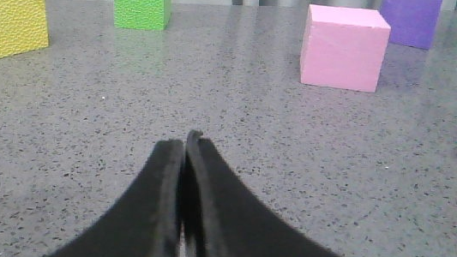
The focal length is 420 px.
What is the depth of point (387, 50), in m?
0.47
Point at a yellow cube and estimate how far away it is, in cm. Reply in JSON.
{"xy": [3, 13], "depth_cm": 39.4}
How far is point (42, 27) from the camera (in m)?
0.43
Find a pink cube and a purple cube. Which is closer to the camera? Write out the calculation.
Pink cube: at (345, 40), depth ~ 35.7 cm
Purple cube: at (410, 7), depth ~ 47.8 cm
Depths: 35.7 < 47.8
Closer to the camera: pink cube
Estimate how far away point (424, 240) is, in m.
0.21
